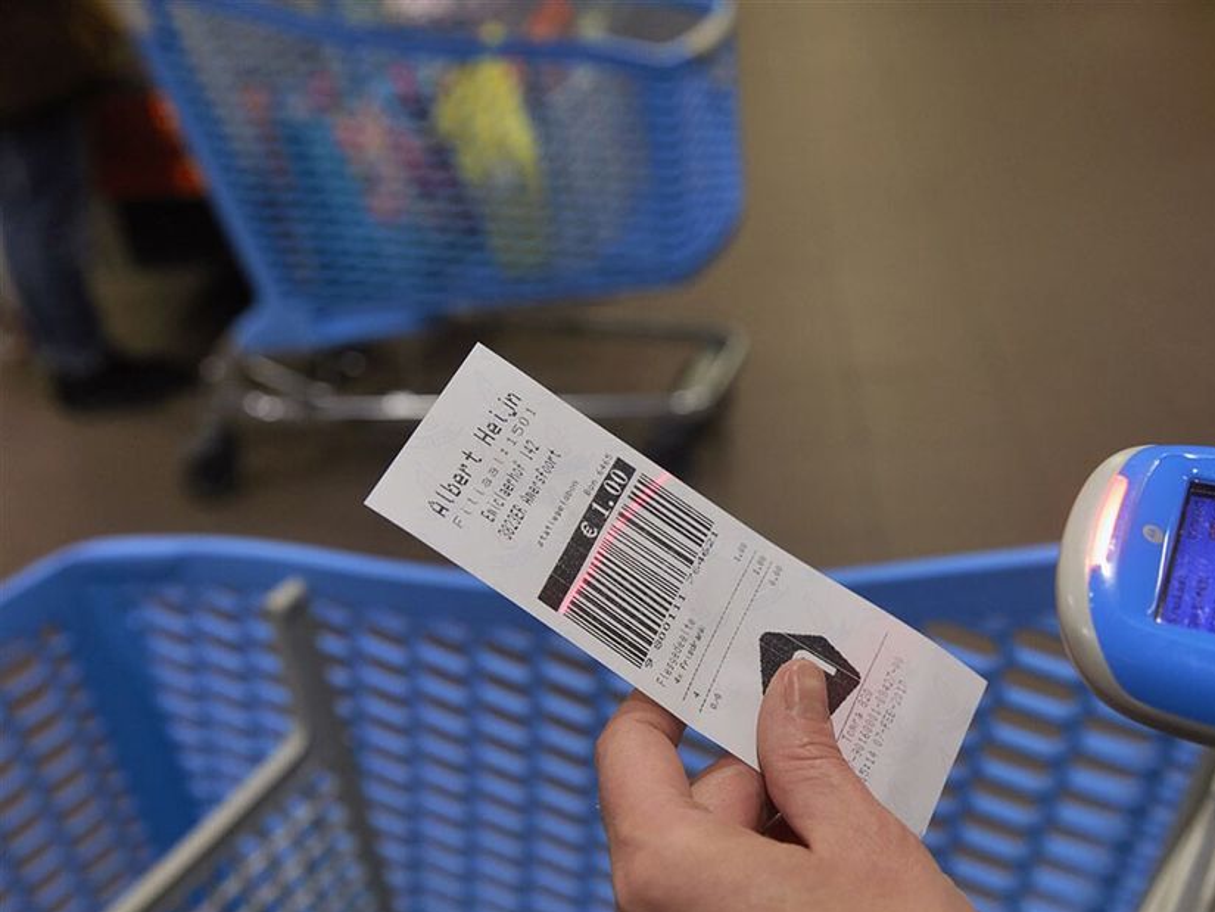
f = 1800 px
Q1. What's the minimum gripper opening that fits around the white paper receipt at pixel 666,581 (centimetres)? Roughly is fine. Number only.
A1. 6

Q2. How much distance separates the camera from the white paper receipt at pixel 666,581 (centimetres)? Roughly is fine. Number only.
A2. 53

